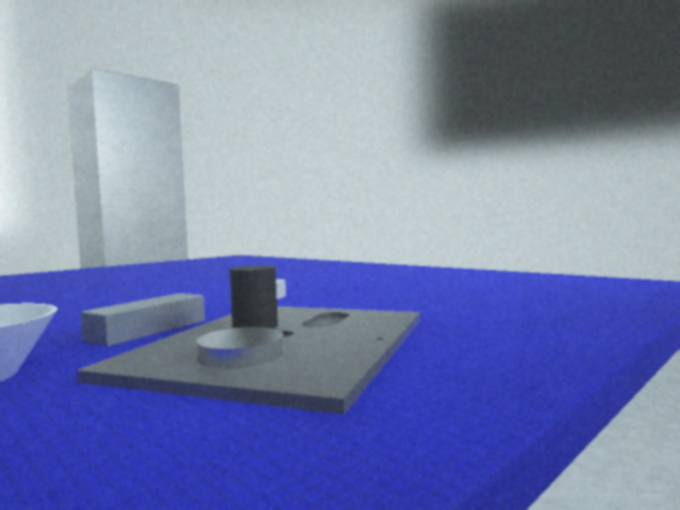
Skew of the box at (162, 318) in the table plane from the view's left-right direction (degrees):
59
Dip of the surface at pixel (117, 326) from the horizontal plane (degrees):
90
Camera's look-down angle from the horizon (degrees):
4
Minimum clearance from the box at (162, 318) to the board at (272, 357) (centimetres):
2.9
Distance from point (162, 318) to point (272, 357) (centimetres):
16.5
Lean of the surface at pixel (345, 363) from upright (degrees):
90
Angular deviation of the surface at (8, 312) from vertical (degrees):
33
